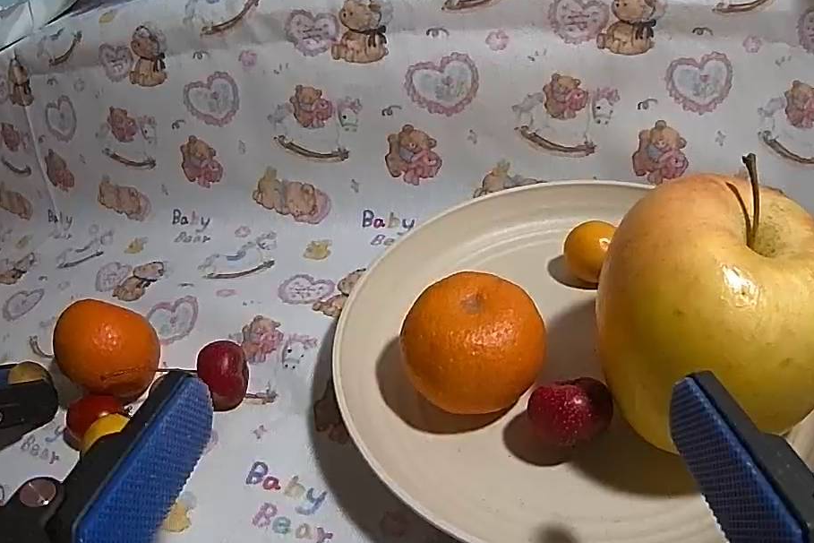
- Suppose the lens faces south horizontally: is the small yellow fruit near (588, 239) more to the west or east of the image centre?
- west
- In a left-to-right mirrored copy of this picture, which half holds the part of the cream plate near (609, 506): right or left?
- left
